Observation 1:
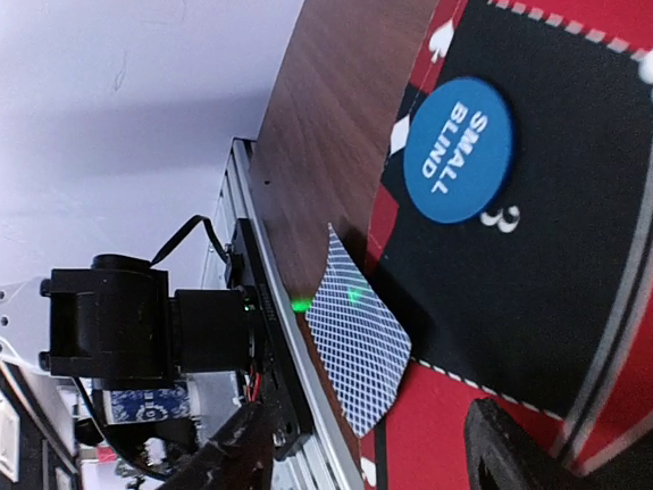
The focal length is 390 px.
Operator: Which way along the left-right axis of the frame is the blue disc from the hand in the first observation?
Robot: right
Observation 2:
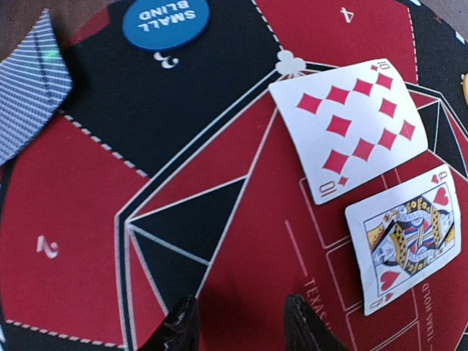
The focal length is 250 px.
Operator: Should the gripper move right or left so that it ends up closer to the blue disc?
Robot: left
